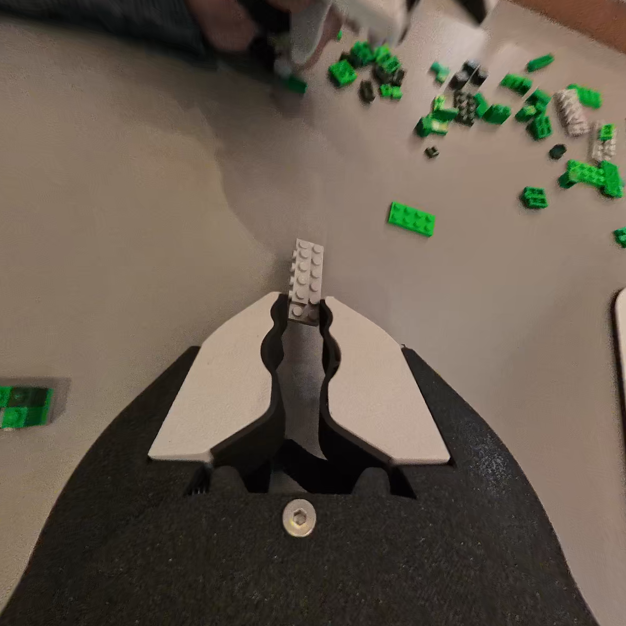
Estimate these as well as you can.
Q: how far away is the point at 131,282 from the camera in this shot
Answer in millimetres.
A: 150 mm
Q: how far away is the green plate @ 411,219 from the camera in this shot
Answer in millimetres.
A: 199 mm
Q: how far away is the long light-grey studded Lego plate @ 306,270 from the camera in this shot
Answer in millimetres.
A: 152 mm
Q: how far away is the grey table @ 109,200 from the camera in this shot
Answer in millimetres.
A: 160 mm
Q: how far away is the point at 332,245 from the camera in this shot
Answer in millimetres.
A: 184 mm
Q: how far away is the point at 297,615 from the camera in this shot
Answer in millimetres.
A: 38 mm
